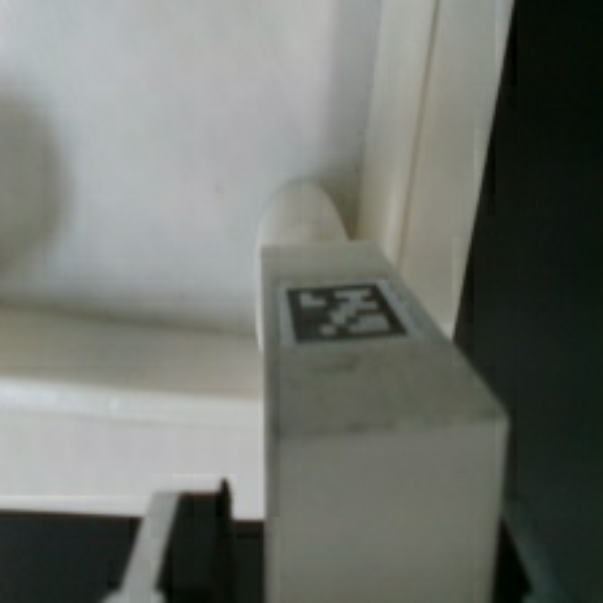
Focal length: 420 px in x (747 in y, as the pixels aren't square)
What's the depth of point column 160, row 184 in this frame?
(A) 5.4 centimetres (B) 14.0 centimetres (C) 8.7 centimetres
(B) 14.0 centimetres
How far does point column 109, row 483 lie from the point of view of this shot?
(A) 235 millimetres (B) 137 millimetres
(B) 137 millimetres
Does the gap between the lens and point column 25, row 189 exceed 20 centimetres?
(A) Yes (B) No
(B) No
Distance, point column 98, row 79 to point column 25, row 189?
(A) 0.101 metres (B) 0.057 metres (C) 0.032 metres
(C) 0.032 metres
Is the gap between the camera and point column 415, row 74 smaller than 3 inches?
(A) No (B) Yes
(A) No
